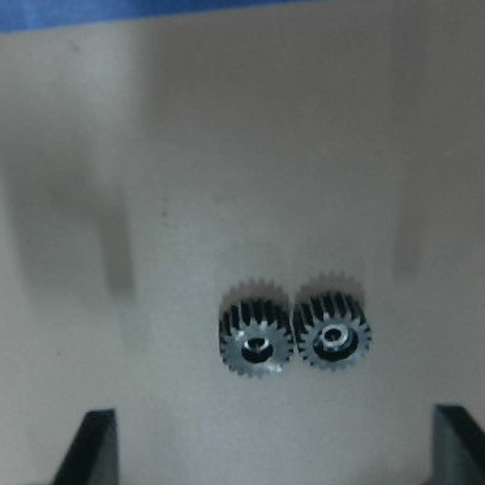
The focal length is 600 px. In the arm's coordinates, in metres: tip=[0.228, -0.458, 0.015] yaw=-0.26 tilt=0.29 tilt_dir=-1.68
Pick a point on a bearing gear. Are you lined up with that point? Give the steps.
Bearing gear: pixel (333, 333)
Spot straight below the gripper: (263, 376)
Error right in the image ~ 0.022 m
Error up in the image ~ 0.012 m
Image right, in the arm's axes = (cos(yaw), sin(yaw)) = (cos(-0.26), sin(-0.26)) = (0.966, -0.257)
Image up, in the arm's axes = (-sin(yaw), cos(yaw)) = (0.257, 0.966)
Move = error right * image right + error up * image up = 0.022 * (0.966, -0.257) + 0.012 * (0.257, 0.966) = (0.024, 0.006) m
Target = tip + move = (0.228, -0.458) + (0.024, 0.006) = (0.252, -0.452) m
Distance to move = sqrt(0.024**2 + 0.006**2) = 0.025 m
Lined up (within 0.02 m)? 0.025 >= 0.02, so no
